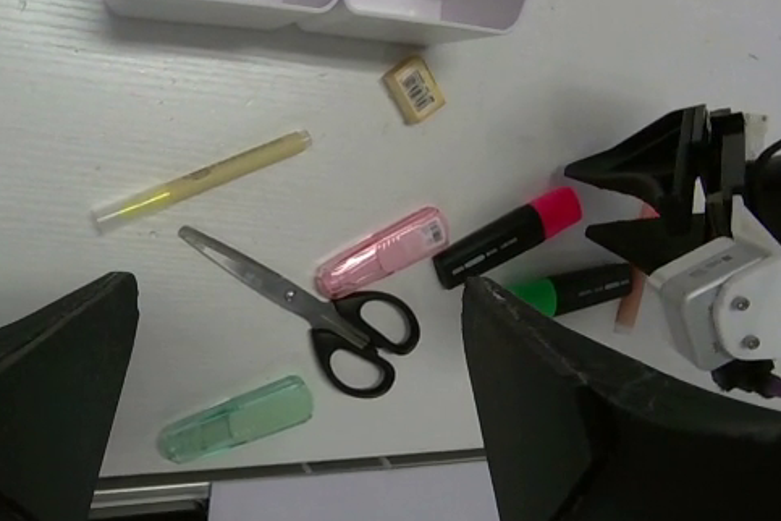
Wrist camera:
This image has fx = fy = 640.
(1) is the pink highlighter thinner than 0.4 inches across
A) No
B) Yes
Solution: A
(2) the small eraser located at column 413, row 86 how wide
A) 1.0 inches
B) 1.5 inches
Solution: A
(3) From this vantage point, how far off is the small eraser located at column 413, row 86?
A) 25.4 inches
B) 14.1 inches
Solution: B
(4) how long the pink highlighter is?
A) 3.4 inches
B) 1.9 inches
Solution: A
